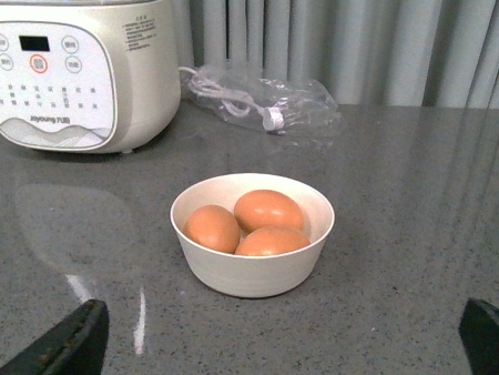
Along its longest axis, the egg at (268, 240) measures 4.7 cm.
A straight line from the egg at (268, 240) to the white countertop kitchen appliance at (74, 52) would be 28.4 cm long.
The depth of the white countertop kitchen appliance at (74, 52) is 42.8 cm.
